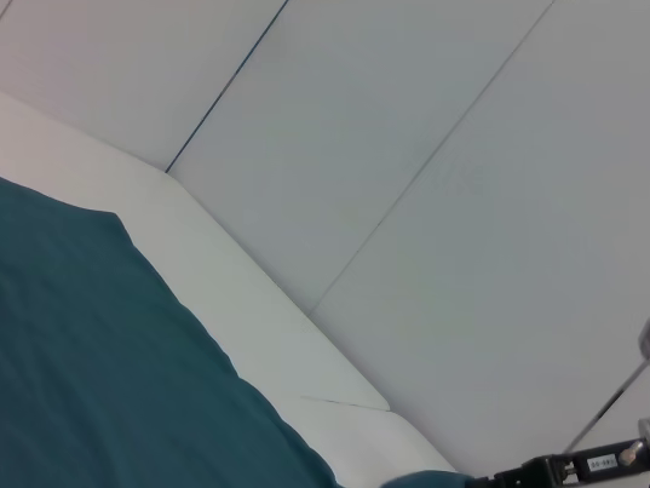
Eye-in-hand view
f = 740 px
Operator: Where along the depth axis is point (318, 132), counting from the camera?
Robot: 1083 millimeters
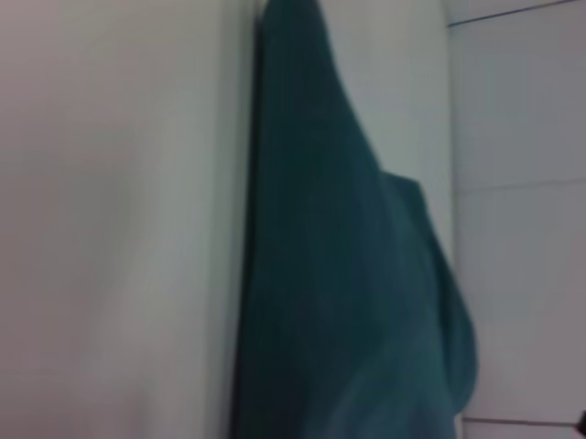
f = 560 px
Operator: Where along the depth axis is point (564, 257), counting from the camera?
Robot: 834 millimeters
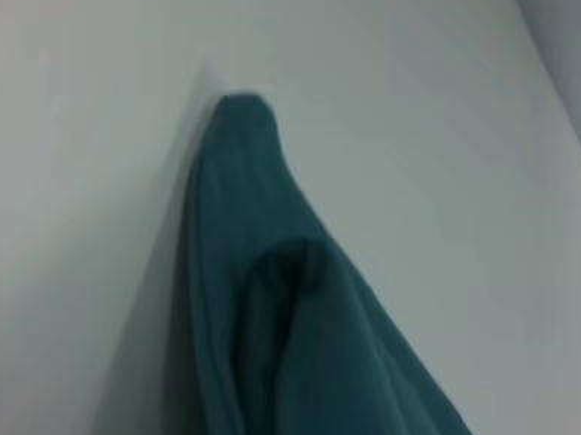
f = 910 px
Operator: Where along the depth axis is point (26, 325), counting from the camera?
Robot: 203 millimeters
